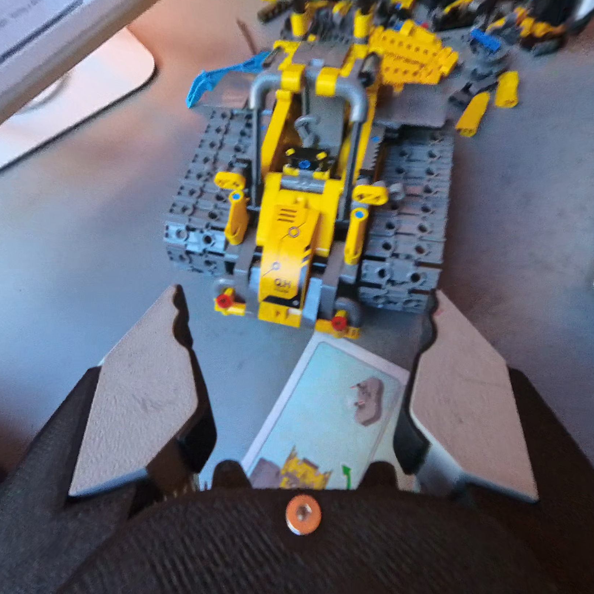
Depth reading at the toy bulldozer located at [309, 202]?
approx. 15.3 centimetres
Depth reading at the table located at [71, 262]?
approx. 22.9 centimetres
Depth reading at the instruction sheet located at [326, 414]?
approx. 16.6 centimetres
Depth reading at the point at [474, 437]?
approx. 6.3 centimetres
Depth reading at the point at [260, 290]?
approx. 15.5 centimetres
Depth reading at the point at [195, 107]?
approx. 27.5 centimetres
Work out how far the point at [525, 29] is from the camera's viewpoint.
approx. 25.1 centimetres
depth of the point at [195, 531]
approx. 4.7 centimetres
